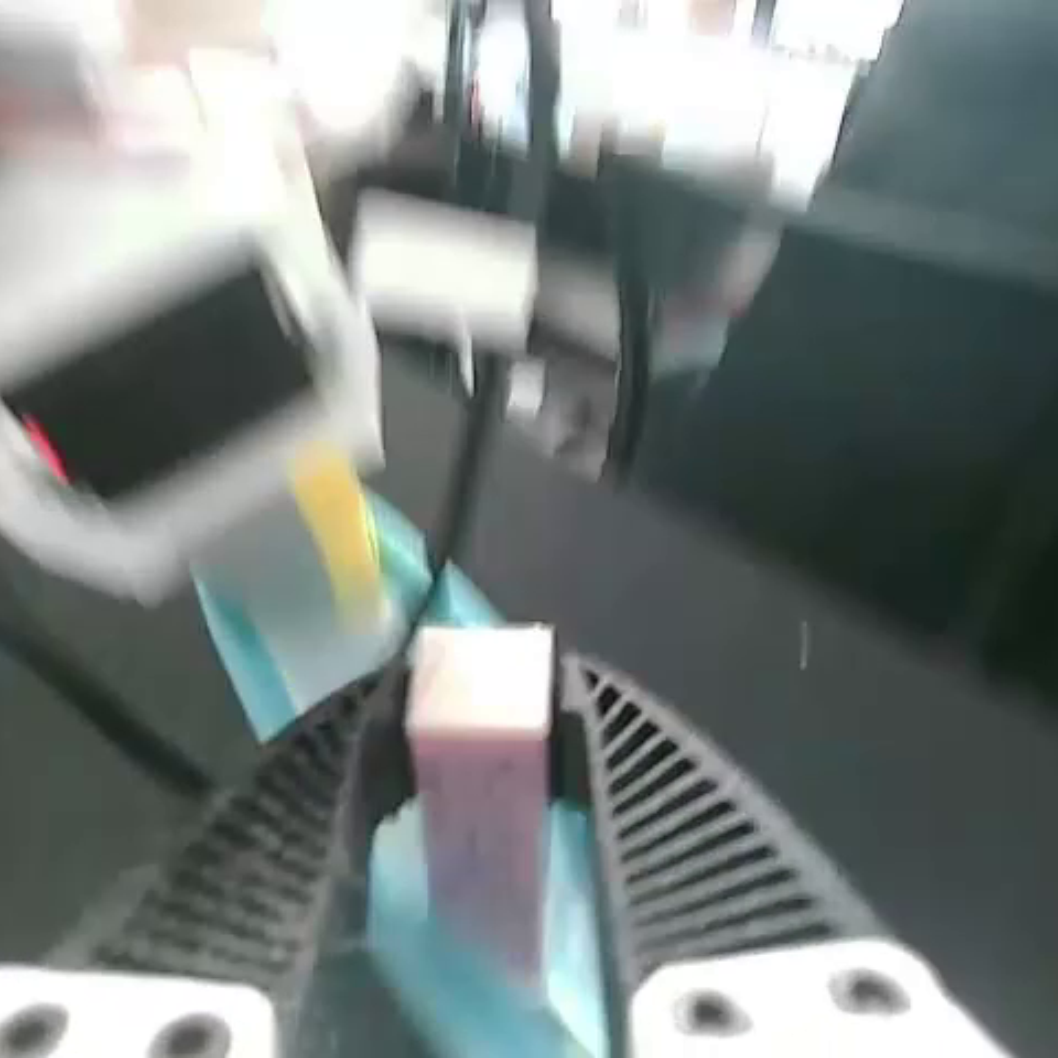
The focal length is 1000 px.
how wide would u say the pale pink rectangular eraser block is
0.6 in
